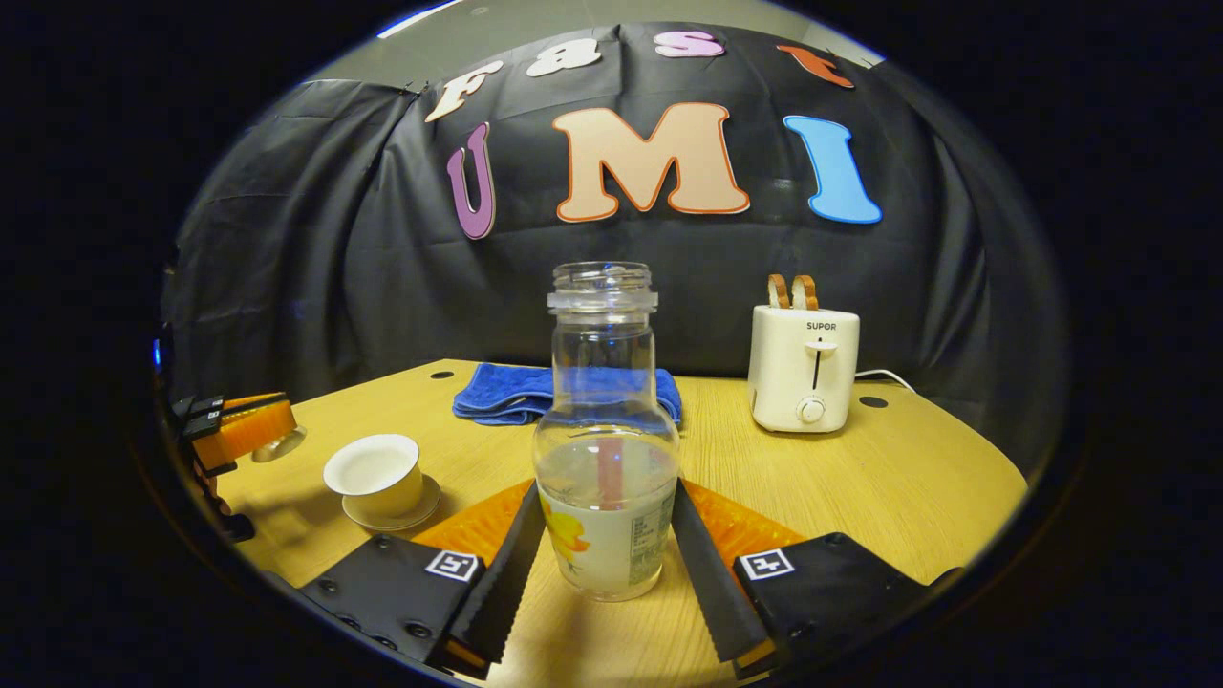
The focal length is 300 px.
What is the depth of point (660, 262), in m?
0.527
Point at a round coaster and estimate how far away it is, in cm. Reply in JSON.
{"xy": [431, 498], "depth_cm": 18.2}
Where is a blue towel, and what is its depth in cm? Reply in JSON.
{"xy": [507, 395], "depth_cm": 39.4}
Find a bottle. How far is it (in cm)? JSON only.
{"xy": [605, 433], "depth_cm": 10.2}
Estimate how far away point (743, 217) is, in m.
0.457
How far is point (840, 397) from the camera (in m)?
0.278
